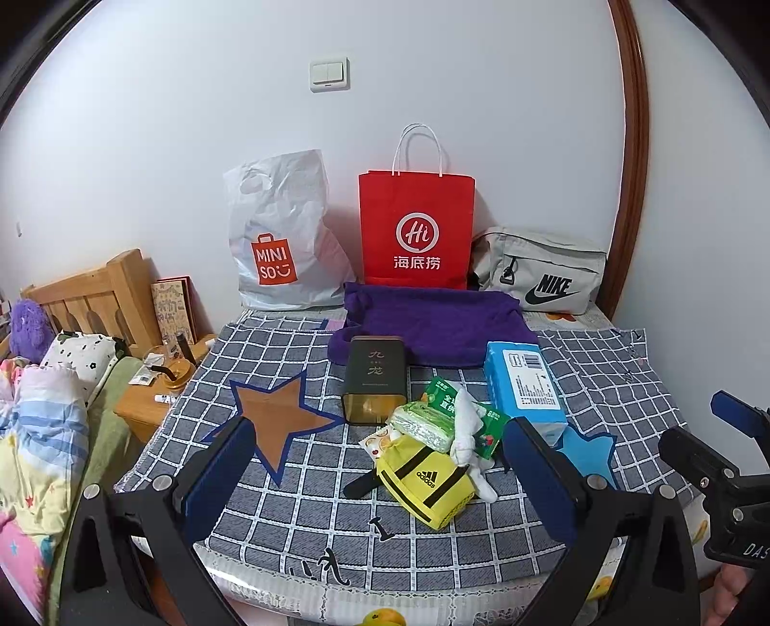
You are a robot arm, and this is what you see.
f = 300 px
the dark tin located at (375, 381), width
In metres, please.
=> approximately 0.08 metres
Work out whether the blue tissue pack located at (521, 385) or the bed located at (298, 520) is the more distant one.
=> the blue tissue pack
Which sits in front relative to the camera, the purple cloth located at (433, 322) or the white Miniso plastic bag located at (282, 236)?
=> the white Miniso plastic bag
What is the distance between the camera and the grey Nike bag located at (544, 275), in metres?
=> approximately 0.57 metres
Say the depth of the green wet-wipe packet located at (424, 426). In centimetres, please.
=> approximately 30 centimetres
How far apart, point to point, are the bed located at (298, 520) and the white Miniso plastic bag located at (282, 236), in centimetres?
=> approximately 45 centimetres
